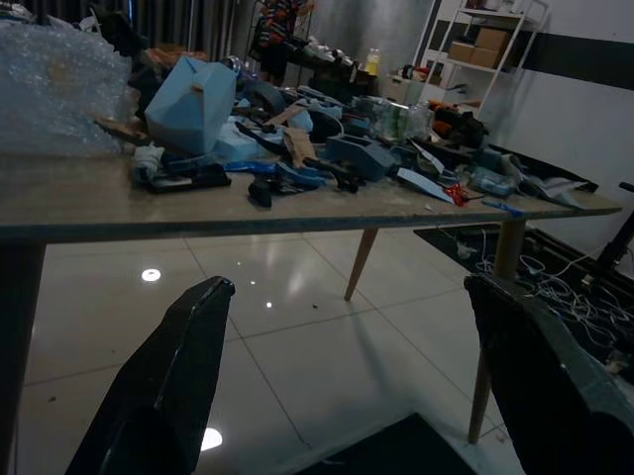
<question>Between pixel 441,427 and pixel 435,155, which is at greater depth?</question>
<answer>Pixel 441,427.</answer>
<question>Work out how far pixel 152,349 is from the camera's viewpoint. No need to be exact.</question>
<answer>76 millimeters.</answer>
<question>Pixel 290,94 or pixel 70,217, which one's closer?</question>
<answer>Pixel 70,217.</answer>
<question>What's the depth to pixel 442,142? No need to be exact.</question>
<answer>833 millimeters.</answer>
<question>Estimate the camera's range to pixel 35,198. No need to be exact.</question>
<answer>331 millimeters.</answer>
